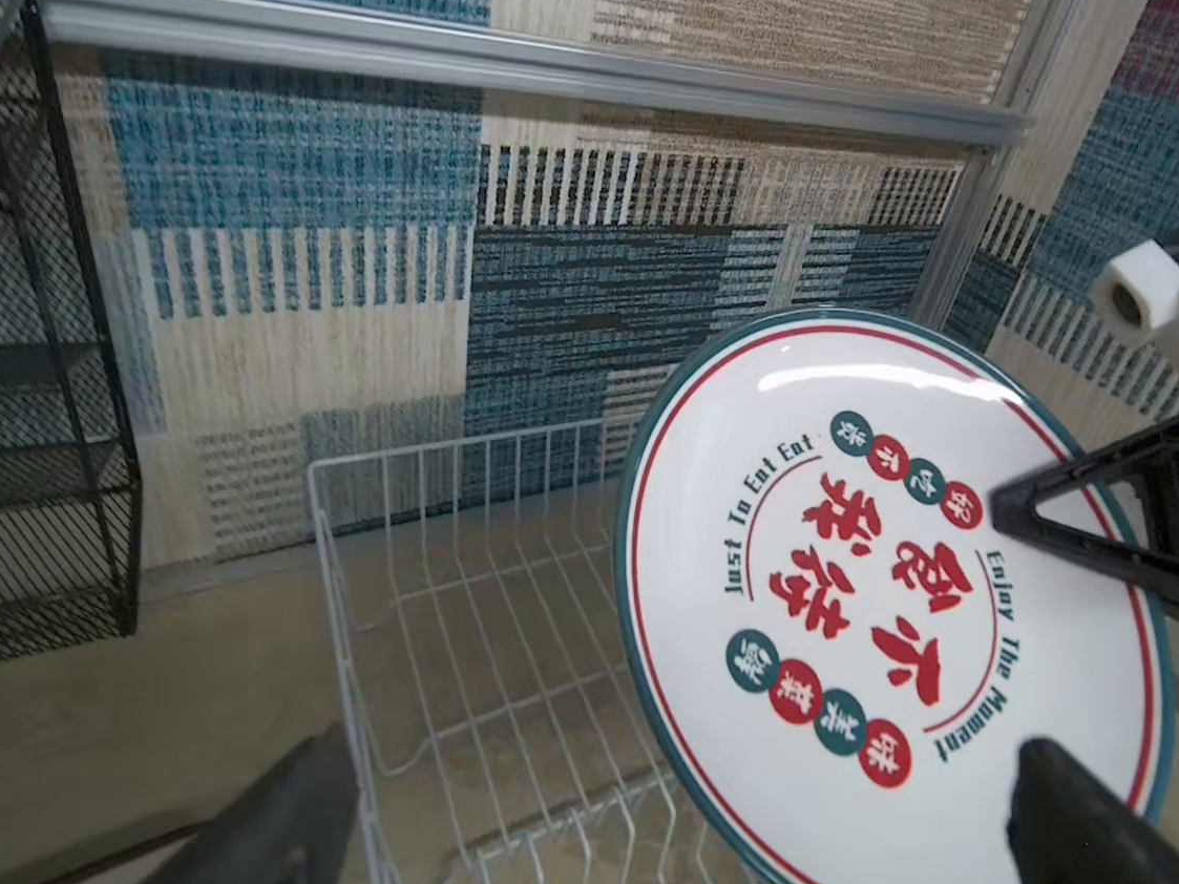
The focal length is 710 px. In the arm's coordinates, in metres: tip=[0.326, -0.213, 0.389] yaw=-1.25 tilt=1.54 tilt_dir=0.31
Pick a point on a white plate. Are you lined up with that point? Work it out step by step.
White plate: pixel (855, 645)
Spot straight below the gripper: below the picture
Gap right in the picture: about 0.082 m
Gap up in the picture: about 0.109 m
Picture right, in the arm's axes = (cos(yaw), sin(yaw)) = (cos(-1.25), sin(-1.25)) = (0.315, -0.949)
Picture up, in the arm's axes = (-sin(yaw), cos(yaw)) = (0.949, 0.315)
Move = gap right * picture right + gap up * picture up = 0.082 * (0.315, -0.949) + 0.109 * (0.949, 0.315) = (0.129, -0.043) m
New position = tip + move = (0.326, -0.213) + (0.129, -0.043) = (0.455, -0.256) m
Length of the move = sqrt(0.129^2 + (-0.043)^2) = 0.136 m
Lined up (within 0.02 m)? 0.136 >= 0.02, so no
